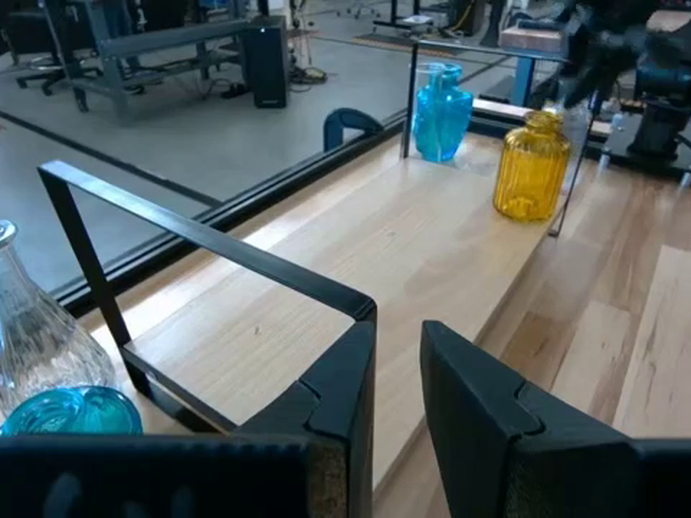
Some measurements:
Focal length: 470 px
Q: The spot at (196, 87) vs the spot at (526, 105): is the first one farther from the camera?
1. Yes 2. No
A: 1.
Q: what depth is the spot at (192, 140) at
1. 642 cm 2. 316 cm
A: 2.
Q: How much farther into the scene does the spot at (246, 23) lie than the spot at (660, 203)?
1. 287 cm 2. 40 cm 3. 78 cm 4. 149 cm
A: 1.
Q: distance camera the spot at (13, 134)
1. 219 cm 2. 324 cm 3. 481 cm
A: 2.
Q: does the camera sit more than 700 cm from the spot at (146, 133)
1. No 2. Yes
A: 1.
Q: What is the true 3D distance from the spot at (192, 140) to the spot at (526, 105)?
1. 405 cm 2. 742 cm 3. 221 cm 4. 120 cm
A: 3.
